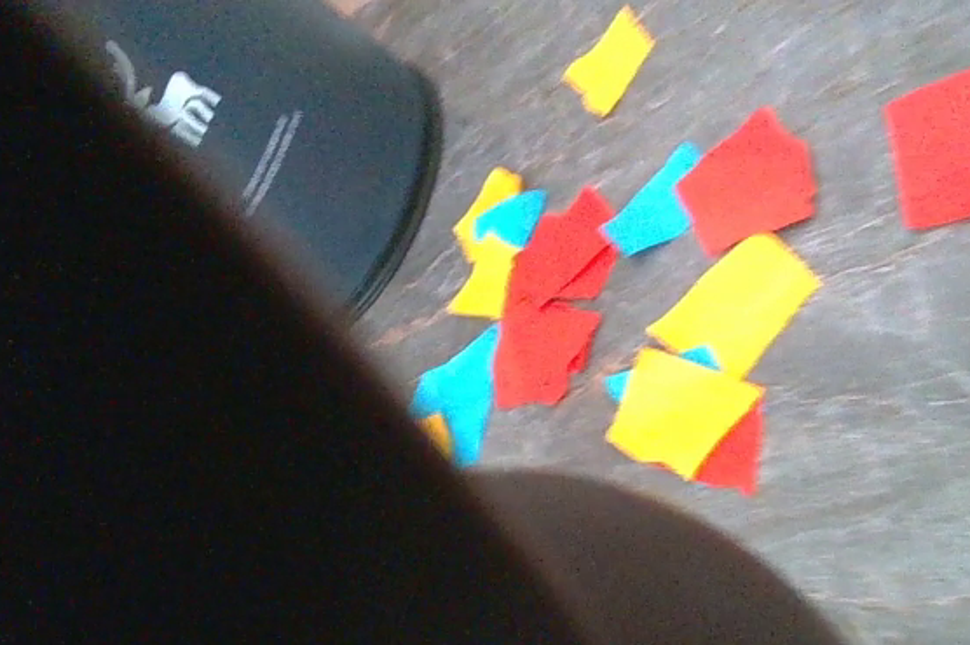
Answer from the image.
The yellow square located at (747, 297) less wide than 80 millimetres?
1: Yes 2: No
-> 1
So how far away from us is the yellow square located at (747, 297) in this picture?
1: 278 millimetres 2: 158 millimetres 3: 90 millimetres 4: 52 millimetres
-> 1
